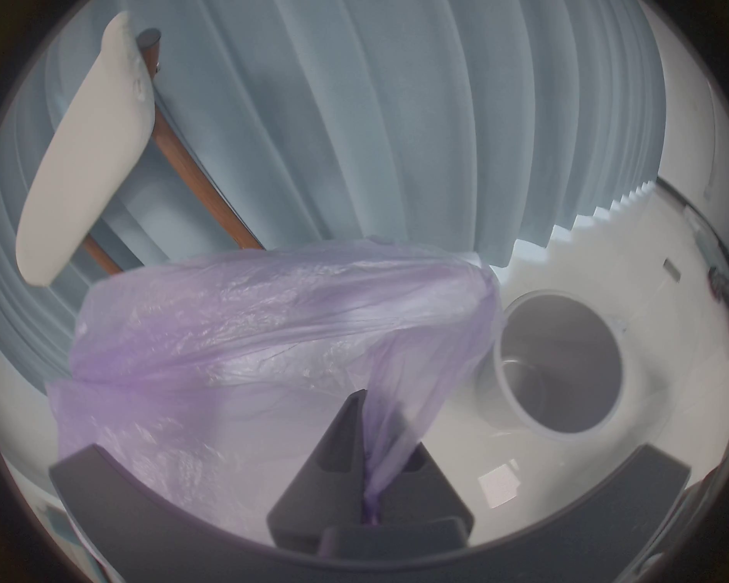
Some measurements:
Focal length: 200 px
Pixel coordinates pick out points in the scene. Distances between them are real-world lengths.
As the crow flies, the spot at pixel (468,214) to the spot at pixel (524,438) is 49.0 cm.
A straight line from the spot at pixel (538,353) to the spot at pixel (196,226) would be 71.1 cm long.
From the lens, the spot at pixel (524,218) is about 49.3 cm away.
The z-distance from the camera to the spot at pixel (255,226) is 26.4 cm.
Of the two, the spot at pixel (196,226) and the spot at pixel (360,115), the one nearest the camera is the spot at pixel (360,115).
